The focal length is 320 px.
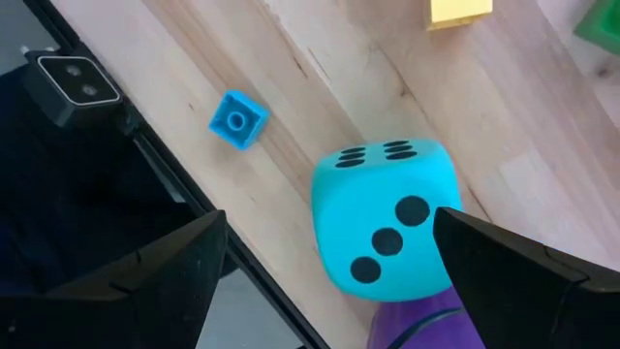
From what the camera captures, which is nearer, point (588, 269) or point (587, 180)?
point (588, 269)

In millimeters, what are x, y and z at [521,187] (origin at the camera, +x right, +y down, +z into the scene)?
(153, 10, 223)

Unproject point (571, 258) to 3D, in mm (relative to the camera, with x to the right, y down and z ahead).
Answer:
(58, 19, 69)

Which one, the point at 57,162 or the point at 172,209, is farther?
the point at 57,162

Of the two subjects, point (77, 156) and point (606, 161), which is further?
point (77, 156)

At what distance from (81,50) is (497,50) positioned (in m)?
0.319

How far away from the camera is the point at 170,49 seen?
248 millimetres

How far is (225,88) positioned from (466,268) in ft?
0.705

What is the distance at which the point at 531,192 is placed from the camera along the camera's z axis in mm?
223

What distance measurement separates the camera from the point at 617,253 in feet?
0.730

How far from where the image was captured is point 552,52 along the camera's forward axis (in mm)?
196

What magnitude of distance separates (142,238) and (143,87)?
15.0cm

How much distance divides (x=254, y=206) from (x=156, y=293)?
8.24 inches

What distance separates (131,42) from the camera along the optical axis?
25.3cm

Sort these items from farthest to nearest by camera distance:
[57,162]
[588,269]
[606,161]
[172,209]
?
[57,162], [172,209], [606,161], [588,269]

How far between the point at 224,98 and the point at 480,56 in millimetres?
176

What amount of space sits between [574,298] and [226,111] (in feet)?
0.712

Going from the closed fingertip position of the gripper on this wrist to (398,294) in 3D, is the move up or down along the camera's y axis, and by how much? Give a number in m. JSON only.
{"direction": "down", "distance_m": 0.049}

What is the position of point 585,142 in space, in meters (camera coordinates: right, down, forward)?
(0.185, -0.020, 0.207)

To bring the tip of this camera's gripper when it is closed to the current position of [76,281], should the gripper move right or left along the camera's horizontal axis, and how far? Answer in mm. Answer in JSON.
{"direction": "left", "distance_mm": 55}

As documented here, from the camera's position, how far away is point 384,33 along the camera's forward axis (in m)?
0.213

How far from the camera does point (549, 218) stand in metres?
0.225

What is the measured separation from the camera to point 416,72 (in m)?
0.216

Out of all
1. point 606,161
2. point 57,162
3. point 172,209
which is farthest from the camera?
point 57,162

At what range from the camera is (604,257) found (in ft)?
0.739

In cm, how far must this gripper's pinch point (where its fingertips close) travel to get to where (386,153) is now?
9.1

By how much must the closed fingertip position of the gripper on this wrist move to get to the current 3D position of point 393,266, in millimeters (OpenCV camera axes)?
(36, 32, 62)
